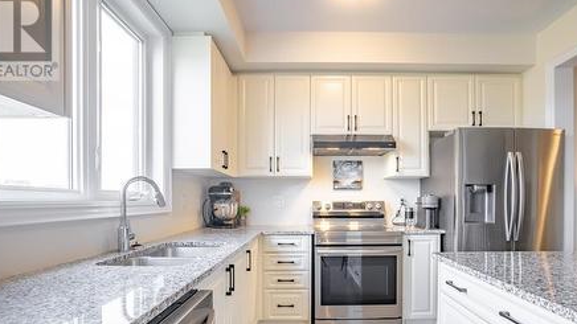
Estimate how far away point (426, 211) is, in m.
3.148
